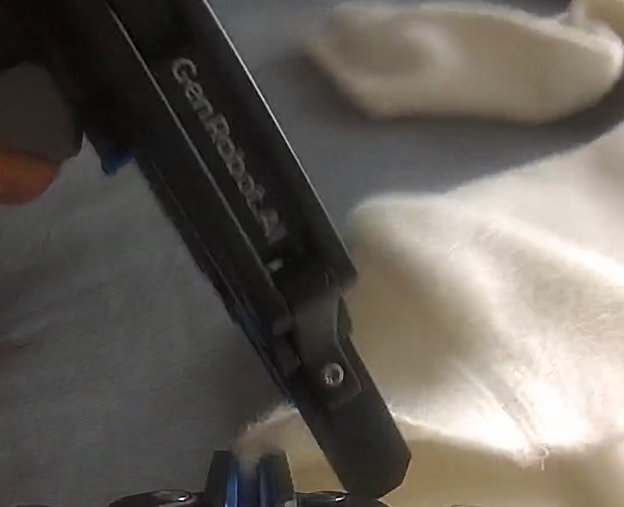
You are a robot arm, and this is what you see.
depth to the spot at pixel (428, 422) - 22.0 centimeters
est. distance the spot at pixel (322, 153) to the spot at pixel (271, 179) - 23.6 centimeters
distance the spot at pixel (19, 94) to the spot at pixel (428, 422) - 16.9 centimeters
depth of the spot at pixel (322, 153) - 34.9 centimeters
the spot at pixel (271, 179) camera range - 11.7 centimeters
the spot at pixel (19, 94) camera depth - 14.8 centimeters
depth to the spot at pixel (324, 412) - 15.2 centimeters
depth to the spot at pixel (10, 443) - 22.3 centimeters
